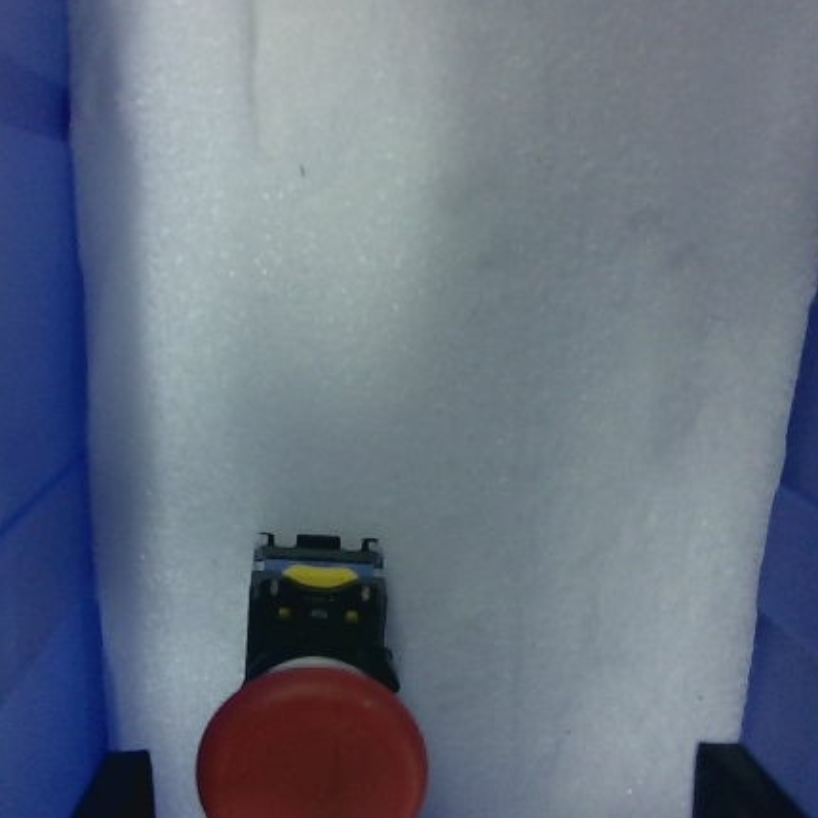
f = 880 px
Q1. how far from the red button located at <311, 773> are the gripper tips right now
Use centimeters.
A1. 2.5 cm

